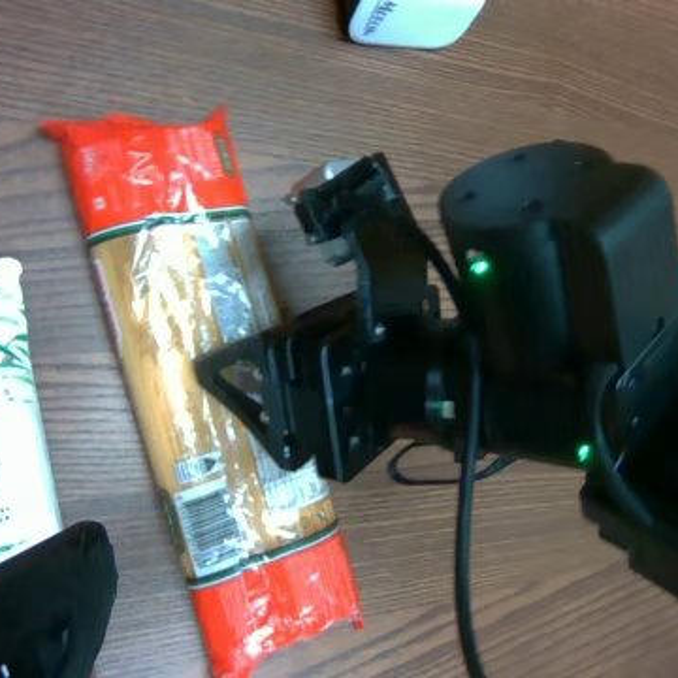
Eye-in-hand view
The TCP must translate sideways to align with the white barcode scanner, by 0.8 centimeters left.
In the camera picture, the jaws need to travel toward the white barcode scanner by going up.
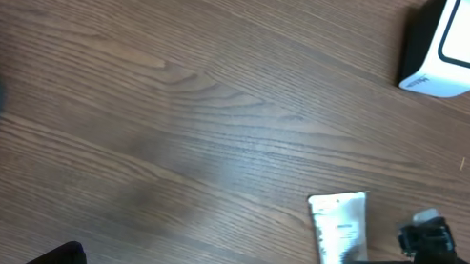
The TCP must translate sideways to align with the white barcode scanner, by 25.1 centimeters right.
In the camera picture, the jaws need to travel toward the white barcode scanner by going up.
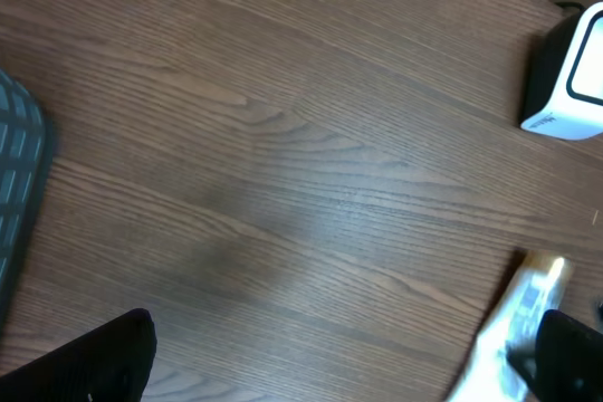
The TCP must translate sideways to align with the white barcode scanner, by 25.4 centimeters right.
In the camera picture, the jaws need to travel toward the white barcode scanner by going up.
